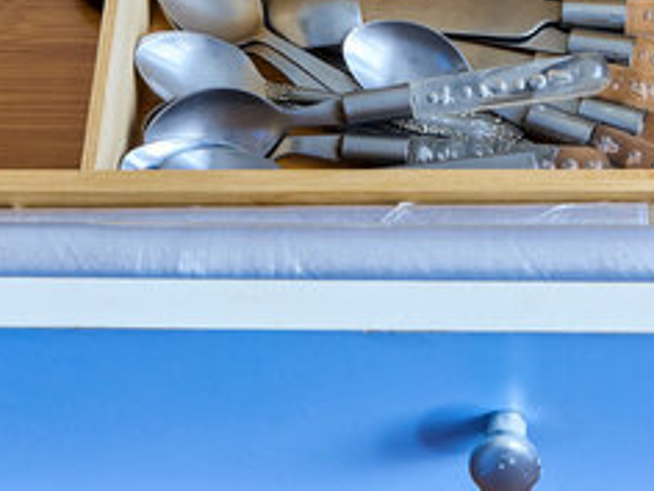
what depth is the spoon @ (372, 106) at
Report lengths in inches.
38
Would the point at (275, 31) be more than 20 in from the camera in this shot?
yes
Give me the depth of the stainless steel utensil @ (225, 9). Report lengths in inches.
39
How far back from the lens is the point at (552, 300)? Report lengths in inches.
32
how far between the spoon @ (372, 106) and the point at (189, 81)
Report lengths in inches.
3
